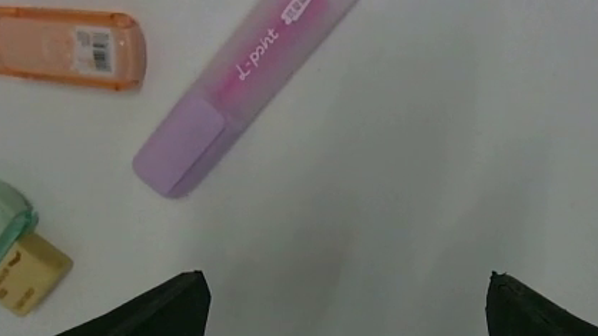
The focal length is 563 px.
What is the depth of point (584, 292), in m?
0.24
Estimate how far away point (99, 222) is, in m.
0.24
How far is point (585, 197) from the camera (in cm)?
22.1
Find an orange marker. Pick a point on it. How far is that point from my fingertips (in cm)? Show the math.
Where the fingertips would meet: at (341, 287), depth: about 14.9 cm
Orange marker: at (26, 43), depth: about 19.7 cm
Forward = object depth - fingertip depth = 19.7 - 14.9 = 4.8 cm
Right of the fingertips: about -11.4 cm
Down from the fingertips: about -8.0 cm
Straight-line distance = sqrt(forward^2 + right^2 + down^2) = sqrt(4.8^2 + (-11.4)^2 + (-8.0)^2) = 14.7 cm
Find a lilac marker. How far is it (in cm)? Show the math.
Location: (255, 60)
Edges: (226, 42), (281, 87)
Size in pixels = sqrt((281 - 226)^2 + (87 - 42)^2) = 71 px
Actual size: about 2.5 cm
Distance from the camera = focal length * actual size / size in pixels = 563 * 2.5 / 71 = 19.8 cm
